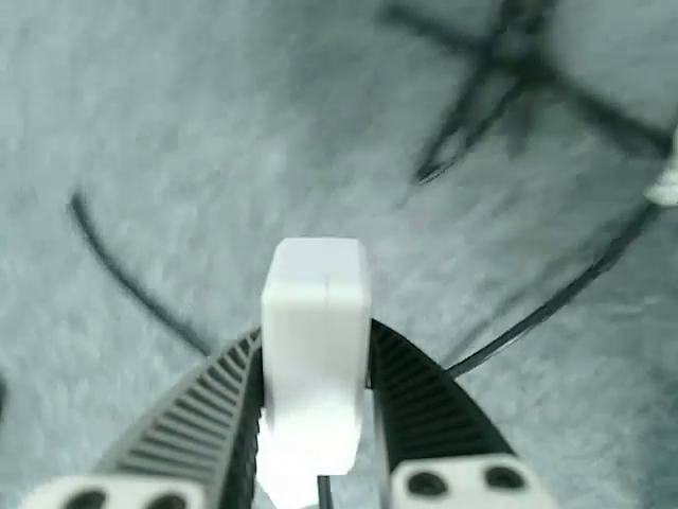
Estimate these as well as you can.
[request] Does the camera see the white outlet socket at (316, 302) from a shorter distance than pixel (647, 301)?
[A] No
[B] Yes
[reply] B
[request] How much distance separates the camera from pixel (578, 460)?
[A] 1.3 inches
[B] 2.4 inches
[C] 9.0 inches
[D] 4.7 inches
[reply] C
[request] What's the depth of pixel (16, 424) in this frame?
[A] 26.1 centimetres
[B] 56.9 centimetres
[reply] A
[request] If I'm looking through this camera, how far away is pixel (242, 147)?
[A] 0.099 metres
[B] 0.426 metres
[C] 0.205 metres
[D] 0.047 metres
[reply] C
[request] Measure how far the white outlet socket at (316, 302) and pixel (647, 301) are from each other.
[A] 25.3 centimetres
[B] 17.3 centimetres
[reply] B
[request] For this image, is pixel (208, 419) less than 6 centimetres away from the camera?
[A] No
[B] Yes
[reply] A
